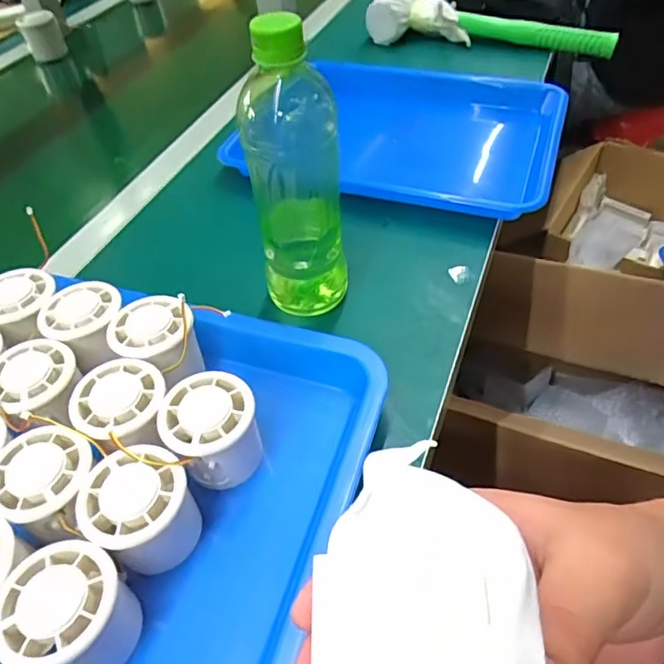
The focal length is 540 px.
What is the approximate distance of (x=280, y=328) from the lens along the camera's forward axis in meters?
0.392

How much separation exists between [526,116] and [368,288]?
1.143ft

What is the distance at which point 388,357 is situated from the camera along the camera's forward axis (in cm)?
41.9

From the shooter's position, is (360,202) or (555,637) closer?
(555,637)

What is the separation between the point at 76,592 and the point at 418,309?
304mm

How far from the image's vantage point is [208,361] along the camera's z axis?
1.307 feet

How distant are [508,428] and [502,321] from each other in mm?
314

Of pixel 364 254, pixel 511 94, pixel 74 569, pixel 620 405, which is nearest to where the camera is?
pixel 74 569

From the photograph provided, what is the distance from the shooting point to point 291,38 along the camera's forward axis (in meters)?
0.299

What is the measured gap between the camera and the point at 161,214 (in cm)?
49.9

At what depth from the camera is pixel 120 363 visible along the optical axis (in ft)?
1.142

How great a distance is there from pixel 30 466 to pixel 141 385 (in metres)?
0.074

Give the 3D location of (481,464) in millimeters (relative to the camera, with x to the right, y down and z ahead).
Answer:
(206, 183, 751)

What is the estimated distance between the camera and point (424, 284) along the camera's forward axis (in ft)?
1.522

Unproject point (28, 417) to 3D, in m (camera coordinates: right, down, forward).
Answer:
(-0.178, 0.050, 0.316)

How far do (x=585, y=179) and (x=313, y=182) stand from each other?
1.030 meters

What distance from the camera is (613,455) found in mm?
689

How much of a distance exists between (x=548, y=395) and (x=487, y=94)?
631mm

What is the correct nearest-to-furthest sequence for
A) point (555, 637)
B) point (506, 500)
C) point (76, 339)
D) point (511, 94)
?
point (555, 637), point (506, 500), point (76, 339), point (511, 94)

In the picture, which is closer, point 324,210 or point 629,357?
point 324,210

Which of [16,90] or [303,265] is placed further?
[16,90]

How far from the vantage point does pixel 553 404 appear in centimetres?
105.7

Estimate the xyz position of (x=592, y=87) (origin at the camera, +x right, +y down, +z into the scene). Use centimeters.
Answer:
(56.9, -53.4, 118.0)
